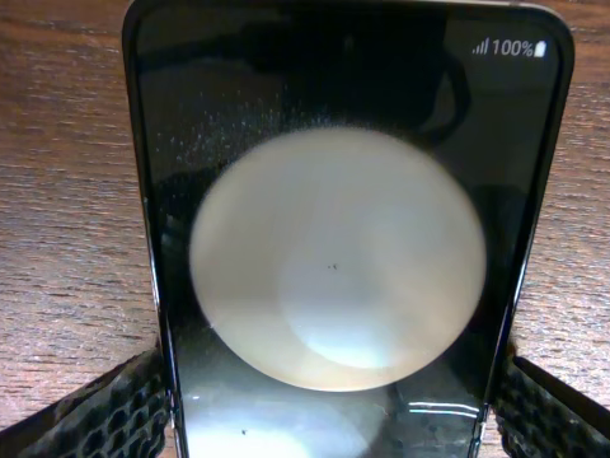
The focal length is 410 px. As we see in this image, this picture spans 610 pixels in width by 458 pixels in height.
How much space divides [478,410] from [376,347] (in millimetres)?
32

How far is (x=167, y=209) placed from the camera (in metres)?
0.08

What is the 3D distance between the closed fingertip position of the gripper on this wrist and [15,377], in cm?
7.8

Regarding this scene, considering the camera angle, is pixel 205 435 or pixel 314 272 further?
pixel 205 435

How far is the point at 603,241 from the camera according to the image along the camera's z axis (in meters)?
0.08

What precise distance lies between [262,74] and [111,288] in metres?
0.06

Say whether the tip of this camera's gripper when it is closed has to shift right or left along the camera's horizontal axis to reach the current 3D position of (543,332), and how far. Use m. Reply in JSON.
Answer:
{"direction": "right", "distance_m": 0.046}

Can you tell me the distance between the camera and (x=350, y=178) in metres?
0.07

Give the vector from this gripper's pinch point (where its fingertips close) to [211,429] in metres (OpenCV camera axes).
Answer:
(-0.029, 0.012, 0.002)

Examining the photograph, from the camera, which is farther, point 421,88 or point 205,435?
point 205,435

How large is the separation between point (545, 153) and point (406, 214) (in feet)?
0.09

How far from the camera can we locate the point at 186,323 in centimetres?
8.5

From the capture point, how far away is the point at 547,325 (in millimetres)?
88

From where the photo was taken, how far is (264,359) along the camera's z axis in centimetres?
8.5

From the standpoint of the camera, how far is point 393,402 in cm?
8.8

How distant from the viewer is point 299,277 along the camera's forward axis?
0.250ft

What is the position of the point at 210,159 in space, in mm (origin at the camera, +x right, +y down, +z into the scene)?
(-16, -12, 72)

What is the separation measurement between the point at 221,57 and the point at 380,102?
0.03 metres

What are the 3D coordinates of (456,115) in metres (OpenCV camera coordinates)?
(0.025, -0.019, 0.066)

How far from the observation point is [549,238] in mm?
80

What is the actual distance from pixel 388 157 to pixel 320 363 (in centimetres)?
4.3

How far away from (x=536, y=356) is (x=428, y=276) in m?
0.04

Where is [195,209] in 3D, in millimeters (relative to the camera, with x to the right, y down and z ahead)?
(-19, -3, 75)

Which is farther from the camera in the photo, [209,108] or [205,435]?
[205,435]
